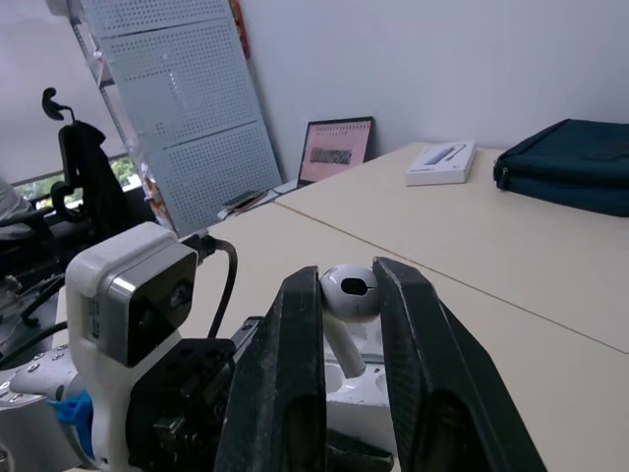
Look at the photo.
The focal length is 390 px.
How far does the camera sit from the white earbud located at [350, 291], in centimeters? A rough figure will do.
9 centimeters
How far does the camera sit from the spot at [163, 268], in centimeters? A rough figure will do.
15 centimeters
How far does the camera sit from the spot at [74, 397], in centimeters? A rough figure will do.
18 centimeters
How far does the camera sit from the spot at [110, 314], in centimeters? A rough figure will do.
14 centimeters
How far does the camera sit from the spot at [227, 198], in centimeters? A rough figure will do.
132 centimeters
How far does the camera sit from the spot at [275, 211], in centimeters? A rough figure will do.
70 centimeters
